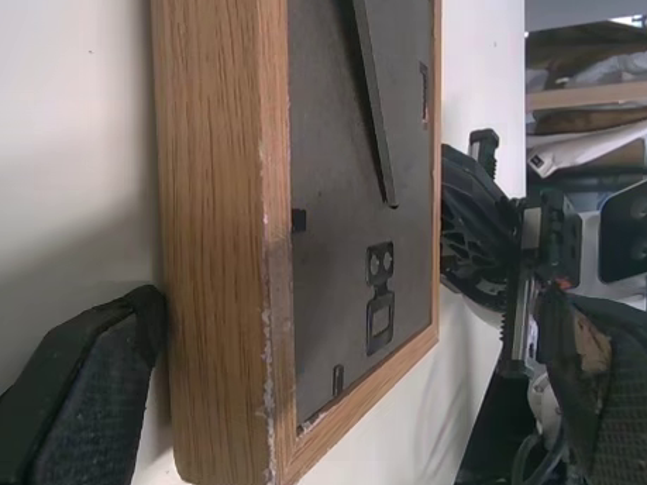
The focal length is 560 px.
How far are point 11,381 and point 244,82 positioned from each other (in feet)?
0.180

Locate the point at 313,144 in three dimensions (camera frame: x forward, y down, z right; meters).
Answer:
(0.102, -0.018, -0.002)

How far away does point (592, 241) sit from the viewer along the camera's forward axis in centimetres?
22.6

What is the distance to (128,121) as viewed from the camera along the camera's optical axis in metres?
0.094

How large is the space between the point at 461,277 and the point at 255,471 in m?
0.181

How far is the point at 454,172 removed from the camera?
222 mm

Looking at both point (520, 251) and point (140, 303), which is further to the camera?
point (520, 251)

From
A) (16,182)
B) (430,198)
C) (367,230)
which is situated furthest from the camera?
(430,198)

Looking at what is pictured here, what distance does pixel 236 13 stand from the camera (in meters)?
0.085

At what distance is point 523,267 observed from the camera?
230mm

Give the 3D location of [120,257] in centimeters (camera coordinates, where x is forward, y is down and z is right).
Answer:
(9.2, 0.3, -3.4)

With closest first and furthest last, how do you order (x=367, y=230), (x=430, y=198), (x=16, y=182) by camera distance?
1. (x=16, y=182)
2. (x=367, y=230)
3. (x=430, y=198)

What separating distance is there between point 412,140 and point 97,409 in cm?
11.5

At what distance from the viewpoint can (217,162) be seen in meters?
0.088

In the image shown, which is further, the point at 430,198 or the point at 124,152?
the point at 430,198

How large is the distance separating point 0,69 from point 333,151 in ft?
0.192

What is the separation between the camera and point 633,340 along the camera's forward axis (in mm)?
74

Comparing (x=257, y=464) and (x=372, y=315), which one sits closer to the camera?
(x=257, y=464)

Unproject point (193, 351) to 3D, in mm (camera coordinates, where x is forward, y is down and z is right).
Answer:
(95, 19, -23)

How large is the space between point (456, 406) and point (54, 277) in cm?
28.2

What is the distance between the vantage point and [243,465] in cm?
9.3

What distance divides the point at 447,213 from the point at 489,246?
0.024 metres

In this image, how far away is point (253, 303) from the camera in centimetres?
8.9
